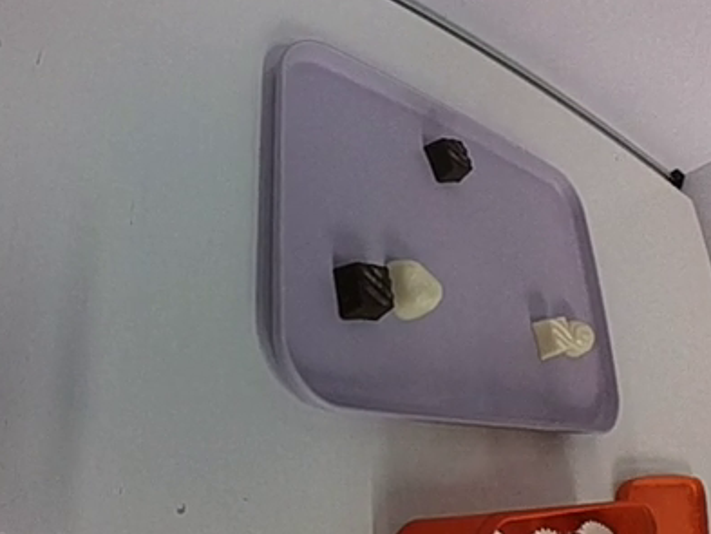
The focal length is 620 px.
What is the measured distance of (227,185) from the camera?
29.2cm

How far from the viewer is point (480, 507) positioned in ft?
1.08

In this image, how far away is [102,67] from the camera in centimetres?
27.0

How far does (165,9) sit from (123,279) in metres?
0.16

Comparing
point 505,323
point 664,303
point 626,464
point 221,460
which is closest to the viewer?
point 221,460

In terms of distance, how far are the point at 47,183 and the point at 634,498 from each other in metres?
0.47

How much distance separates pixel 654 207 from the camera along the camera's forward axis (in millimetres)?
690

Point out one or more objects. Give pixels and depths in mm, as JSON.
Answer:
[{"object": "dark cube", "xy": [360, 290], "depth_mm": 304}]

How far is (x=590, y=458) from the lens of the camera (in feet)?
1.38

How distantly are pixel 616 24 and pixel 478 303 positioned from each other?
37.6cm

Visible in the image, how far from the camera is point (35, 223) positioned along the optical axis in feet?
0.73

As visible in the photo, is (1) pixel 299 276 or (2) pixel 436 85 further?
(2) pixel 436 85

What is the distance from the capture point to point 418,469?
0.31 meters

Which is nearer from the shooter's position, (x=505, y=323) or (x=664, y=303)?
(x=505, y=323)

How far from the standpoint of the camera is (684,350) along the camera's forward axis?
611 millimetres

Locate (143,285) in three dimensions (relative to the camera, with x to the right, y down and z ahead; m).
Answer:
(-0.088, 0.008, 0.246)

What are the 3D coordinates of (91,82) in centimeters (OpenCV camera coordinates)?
(-12.3, -8.8, 26.2)

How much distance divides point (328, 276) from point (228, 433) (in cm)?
9.9
